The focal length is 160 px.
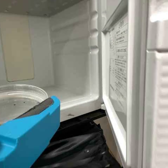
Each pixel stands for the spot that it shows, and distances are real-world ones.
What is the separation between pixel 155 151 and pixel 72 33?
1.477ft

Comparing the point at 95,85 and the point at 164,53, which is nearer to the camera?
the point at 164,53

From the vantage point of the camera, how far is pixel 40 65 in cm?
60.8

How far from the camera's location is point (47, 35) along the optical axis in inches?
24.03

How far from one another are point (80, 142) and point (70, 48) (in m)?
0.30

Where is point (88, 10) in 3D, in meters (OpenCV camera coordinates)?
(0.011, -0.205, 0.441)

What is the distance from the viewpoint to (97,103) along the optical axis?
1.507 ft

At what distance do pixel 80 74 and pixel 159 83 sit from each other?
388 mm

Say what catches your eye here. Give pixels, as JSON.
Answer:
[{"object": "dish", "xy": [3, 105]}]

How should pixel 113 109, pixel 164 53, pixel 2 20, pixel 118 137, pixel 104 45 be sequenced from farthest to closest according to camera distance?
pixel 2 20, pixel 104 45, pixel 113 109, pixel 118 137, pixel 164 53

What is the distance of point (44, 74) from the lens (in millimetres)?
623

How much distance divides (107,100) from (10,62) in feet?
1.20

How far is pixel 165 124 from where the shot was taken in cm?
12.0

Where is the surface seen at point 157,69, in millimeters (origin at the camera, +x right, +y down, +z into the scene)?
(52, -10, 115)

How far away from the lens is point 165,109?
11.8 centimetres

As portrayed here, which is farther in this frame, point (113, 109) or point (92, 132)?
point (92, 132)

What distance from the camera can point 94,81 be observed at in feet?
1.50

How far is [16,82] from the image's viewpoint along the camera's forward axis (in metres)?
0.56
